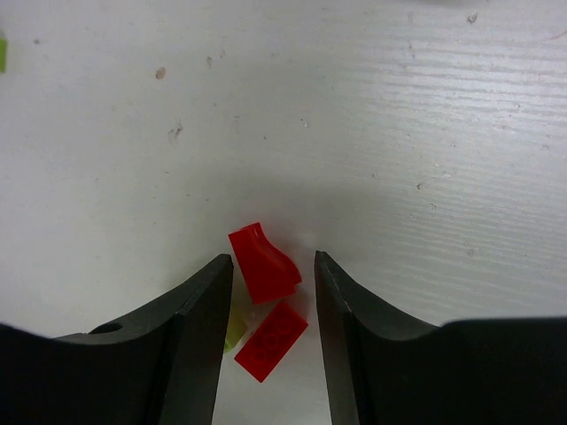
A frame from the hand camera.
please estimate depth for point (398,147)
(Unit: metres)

Depth: 0.140 metres.

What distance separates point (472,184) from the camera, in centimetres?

The camera is 13.6 centimetres from point (472,184).

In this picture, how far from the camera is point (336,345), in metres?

Somewhere near 0.081 metres.

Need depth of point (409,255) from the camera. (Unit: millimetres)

It's roughly 145 millimetres from the lens.

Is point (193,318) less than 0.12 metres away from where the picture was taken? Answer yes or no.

Yes.

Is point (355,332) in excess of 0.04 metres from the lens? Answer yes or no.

Yes.

